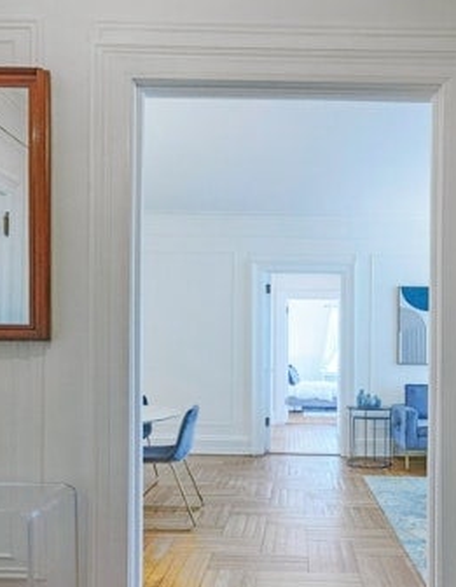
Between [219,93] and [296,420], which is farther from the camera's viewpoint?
[296,420]

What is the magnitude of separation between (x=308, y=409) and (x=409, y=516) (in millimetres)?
6847

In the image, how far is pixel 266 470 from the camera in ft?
18.8

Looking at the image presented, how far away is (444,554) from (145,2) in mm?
2144

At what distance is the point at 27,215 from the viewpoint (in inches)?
85.0

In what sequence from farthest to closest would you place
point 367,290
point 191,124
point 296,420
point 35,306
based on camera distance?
point 296,420 > point 367,290 > point 191,124 > point 35,306

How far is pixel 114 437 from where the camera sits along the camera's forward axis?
7.11 ft

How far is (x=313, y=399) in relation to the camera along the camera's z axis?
11.3 metres

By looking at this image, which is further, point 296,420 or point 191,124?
point 296,420

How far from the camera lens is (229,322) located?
6.48 m

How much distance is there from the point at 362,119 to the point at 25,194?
293 cm

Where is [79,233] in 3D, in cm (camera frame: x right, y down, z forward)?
(-51, -21, 219)

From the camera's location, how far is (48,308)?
216 centimetres

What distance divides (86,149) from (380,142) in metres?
3.19

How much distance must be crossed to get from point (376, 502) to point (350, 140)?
2.68m

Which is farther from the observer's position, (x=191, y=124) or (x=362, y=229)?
(x=362, y=229)

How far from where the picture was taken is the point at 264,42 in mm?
2179

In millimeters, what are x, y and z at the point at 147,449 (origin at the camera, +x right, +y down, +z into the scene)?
(-513, 1001, 4085)

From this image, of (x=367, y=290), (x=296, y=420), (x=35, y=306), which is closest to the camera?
(x=35, y=306)

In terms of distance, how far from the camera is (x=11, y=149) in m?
2.17

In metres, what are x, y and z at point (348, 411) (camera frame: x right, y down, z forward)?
(1.19, 1.17, 6.30)

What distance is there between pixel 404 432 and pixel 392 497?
4.06 ft

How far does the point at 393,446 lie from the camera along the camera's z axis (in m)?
6.14
